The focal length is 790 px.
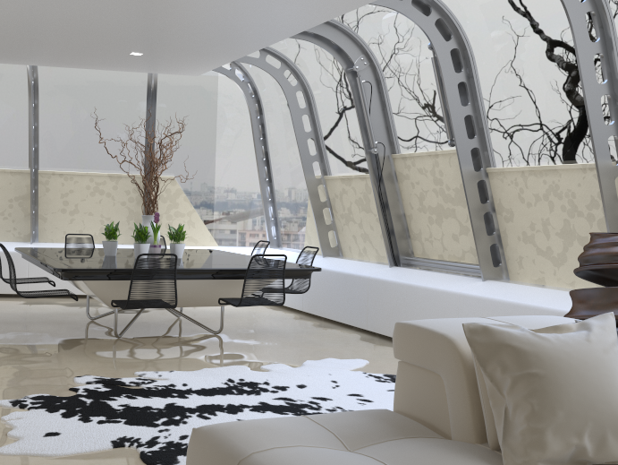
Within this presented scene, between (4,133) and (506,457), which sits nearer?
(506,457)

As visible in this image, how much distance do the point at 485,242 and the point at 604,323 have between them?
4.26m

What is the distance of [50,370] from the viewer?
6119mm

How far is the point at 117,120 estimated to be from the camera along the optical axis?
35.4 ft

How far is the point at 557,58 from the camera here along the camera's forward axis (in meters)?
6.13

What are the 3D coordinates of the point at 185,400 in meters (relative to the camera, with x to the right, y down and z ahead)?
(-0.83, 1.12, 5.32)

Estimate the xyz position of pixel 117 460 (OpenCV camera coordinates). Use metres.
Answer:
(-0.98, 1.16, 4.04)

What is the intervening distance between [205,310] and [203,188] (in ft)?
6.91

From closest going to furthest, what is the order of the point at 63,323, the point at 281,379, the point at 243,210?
the point at 281,379 → the point at 63,323 → the point at 243,210

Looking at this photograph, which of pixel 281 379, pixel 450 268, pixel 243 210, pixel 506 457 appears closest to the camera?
pixel 506 457

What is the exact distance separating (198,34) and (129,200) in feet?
14.2

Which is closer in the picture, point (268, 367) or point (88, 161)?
point (268, 367)

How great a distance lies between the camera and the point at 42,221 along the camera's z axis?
431 inches

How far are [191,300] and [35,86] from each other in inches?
177

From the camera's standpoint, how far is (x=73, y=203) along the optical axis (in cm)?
1096

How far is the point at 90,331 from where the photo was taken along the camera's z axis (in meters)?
8.01

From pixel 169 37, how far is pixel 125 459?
454 centimetres

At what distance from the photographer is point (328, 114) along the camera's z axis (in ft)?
31.1

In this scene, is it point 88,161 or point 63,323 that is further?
point 88,161

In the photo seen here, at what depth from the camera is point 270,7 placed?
6248 millimetres

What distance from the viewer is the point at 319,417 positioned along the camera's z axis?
3.19 meters

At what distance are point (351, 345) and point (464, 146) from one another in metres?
2.23

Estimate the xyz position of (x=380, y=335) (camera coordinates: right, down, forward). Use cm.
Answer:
(76, 109, 850)
